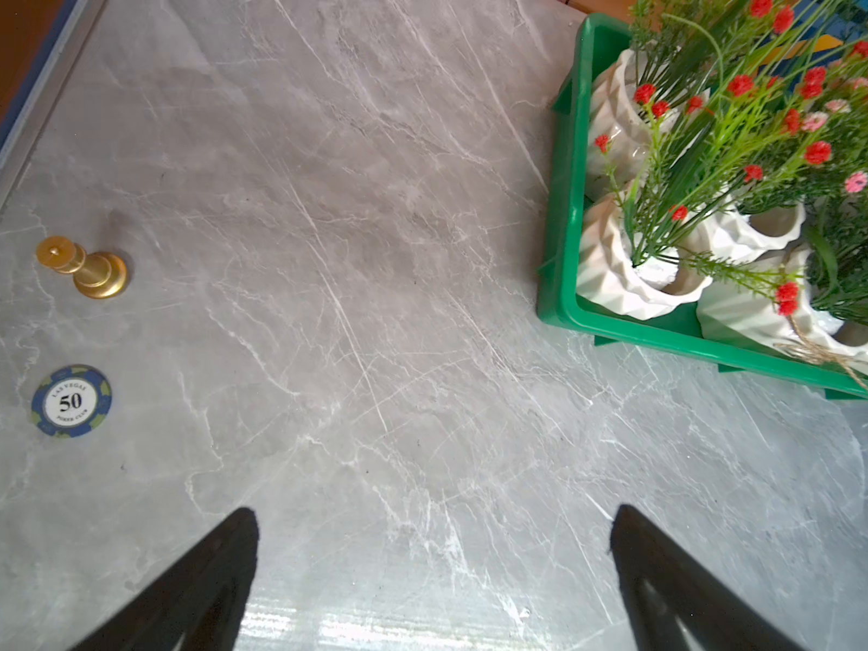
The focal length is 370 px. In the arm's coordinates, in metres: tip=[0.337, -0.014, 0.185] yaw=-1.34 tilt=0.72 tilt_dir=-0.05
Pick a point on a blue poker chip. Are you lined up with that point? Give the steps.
Blue poker chip: pixel (74, 394)
Going straight down, the gripper lands at: (381, 452)
Offset right in the picture ≈ -0.189 m
Offset up in the picture ≈ 0.038 m
Picture right, in the arm's axes = (cos(yaw), sin(yaw)) = (cos(-1.34), sin(-1.34)) = (0.229, -0.973)
Picture up, in the arm's axes = (-sin(yaw), cos(yaw)) = (0.973, 0.229)
Move = offset right × picture right + offset up × picture up = -0.189 × (0.229, -0.973) + 0.038 × (0.973, 0.229) = (-0.006, 0.193) m
Target = tip + move = (0.337, -0.014) + (-0.006, 0.193) = (0.331, 0.179) m
Length of the move = √((-0.006)² + 0.193²) = 0.193 m
Lined up (within 0.02 m)? 0.193 ≥ 0.02, so no
